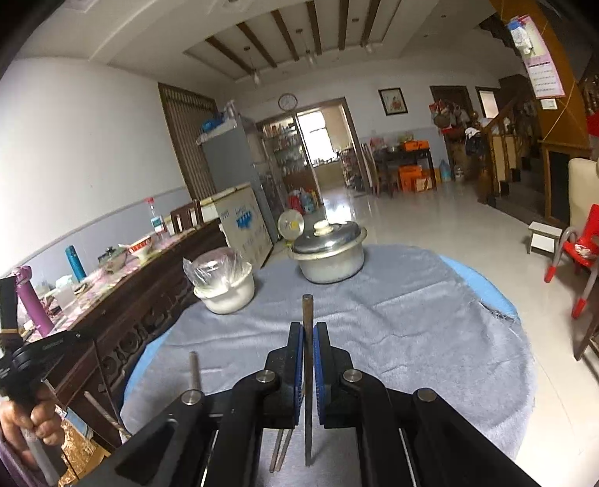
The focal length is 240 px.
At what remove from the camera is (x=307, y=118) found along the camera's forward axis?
4452 mm

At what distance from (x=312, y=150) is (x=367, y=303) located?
4770 mm

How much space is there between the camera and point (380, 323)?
0.407 m

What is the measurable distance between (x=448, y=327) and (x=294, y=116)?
4.792 m

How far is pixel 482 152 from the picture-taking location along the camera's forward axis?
2.164m

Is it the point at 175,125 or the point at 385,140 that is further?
the point at 385,140

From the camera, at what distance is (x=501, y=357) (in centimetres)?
22.8

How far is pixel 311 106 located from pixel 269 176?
1.931m

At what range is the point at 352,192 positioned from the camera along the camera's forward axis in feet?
16.144

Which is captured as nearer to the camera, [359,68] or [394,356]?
[394,356]

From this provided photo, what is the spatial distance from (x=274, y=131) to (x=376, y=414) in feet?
16.458

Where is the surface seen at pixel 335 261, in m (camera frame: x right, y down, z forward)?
(0.088, 0.044, 0.578)

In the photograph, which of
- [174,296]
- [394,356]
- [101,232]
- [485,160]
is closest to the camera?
[394,356]

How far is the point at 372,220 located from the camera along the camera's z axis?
294.4 centimetres

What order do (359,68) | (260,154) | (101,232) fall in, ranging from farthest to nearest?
(359,68) → (260,154) → (101,232)

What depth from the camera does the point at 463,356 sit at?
270 mm

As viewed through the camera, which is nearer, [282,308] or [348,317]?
[348,317]

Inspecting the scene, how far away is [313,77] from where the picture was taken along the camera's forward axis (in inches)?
153.02

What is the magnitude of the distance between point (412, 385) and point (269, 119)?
16.115 ft

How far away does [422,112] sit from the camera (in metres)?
3.810

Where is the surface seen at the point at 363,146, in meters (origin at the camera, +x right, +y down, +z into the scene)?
(1.230, -1.913, 4.293)

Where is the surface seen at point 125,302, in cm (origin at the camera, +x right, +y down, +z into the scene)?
(-47.5, 14.6, 50.8)

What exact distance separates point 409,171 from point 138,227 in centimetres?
405.6
